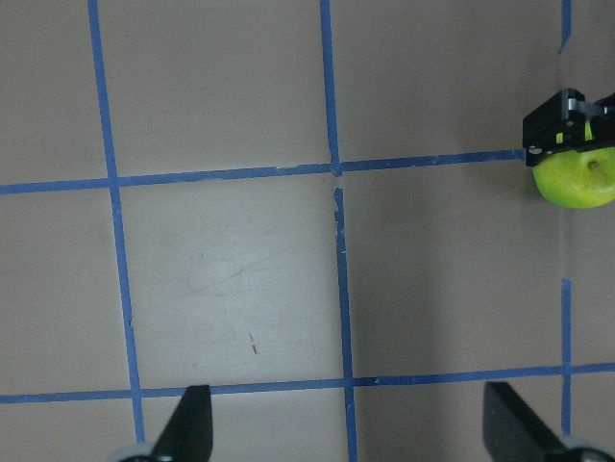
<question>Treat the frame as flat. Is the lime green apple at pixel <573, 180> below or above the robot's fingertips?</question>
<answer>above</answer>
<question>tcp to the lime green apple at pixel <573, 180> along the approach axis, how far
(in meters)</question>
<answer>0.255m</answer>
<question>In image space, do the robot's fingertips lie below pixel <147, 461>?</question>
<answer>no</answer>
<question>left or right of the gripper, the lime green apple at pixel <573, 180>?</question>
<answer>right</answer>
